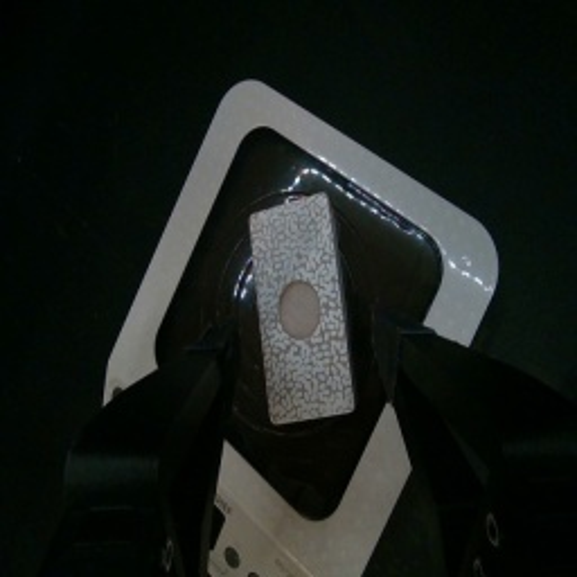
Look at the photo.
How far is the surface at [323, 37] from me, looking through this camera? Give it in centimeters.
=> 21.5
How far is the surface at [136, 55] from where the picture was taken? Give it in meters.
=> 0.252
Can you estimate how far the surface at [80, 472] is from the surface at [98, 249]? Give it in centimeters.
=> 20.3
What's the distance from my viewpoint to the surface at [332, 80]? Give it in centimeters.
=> 21.0
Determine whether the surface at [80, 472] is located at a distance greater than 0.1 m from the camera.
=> no
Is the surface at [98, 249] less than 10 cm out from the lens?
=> no
